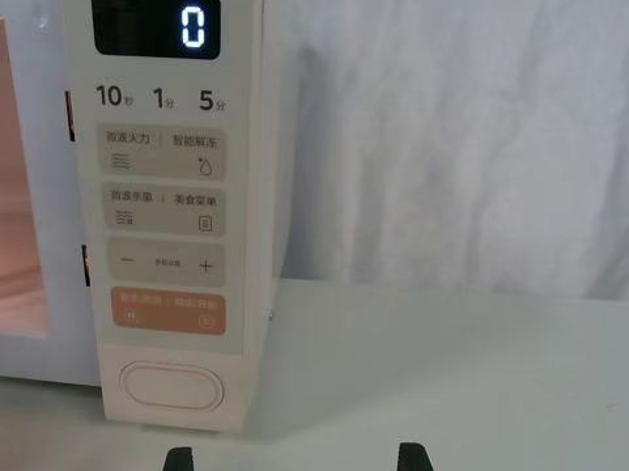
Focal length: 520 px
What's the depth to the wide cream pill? 28.1 cm
